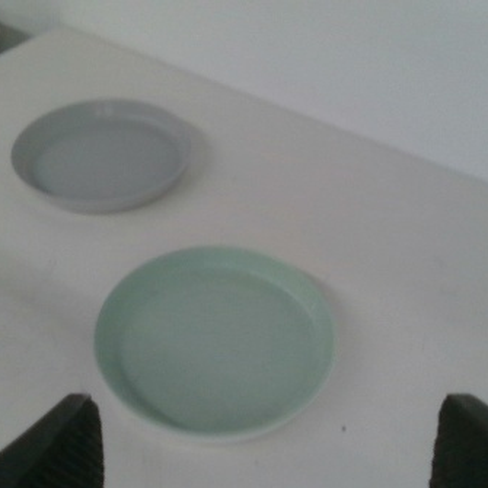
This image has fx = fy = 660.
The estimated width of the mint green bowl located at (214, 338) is 18.5 centimeters.
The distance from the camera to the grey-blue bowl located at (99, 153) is 70.8 centimeters.
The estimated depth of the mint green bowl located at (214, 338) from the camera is 52.4 centimeters.
